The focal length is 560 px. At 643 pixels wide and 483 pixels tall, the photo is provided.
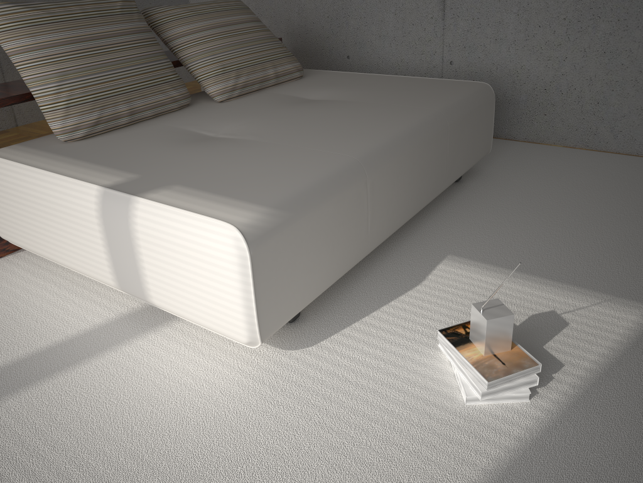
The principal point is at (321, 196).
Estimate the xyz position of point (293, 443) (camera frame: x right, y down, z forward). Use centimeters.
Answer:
(-8, 67, 151)

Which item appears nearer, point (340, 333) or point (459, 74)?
point (340, 333)

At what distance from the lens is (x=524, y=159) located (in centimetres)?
347

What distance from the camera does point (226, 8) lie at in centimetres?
336

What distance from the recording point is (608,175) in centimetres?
315

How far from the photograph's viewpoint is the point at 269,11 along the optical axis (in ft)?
15.3

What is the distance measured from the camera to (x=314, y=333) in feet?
6.42

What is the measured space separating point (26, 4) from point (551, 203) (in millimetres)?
2695

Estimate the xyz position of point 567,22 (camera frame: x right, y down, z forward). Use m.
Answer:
(1.51, -1.06, 3.40)

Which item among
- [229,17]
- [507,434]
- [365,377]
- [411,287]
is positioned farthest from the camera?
[229,17]

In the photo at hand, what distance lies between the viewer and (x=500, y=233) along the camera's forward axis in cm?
258

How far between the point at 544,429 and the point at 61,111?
2.22 meters

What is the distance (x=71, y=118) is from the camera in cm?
245

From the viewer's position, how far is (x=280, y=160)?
2103 millimetres

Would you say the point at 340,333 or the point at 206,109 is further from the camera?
the point at 206,109

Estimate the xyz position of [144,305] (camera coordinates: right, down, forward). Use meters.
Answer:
(-0.69, 0.43, 2.18)

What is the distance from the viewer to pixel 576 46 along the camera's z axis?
3.42 m

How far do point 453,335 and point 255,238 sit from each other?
0.70m

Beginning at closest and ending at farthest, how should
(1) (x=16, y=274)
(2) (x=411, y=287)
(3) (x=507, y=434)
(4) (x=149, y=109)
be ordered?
(3) (x=507, y=434) → (2) (x=411, y=287) → (1) (x=16, y=274) → (4) (x=149, y=109)

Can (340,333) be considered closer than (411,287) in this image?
Yes

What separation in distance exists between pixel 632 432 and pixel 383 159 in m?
1.21

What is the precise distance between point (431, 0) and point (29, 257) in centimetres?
295

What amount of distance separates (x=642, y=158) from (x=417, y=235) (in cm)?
175
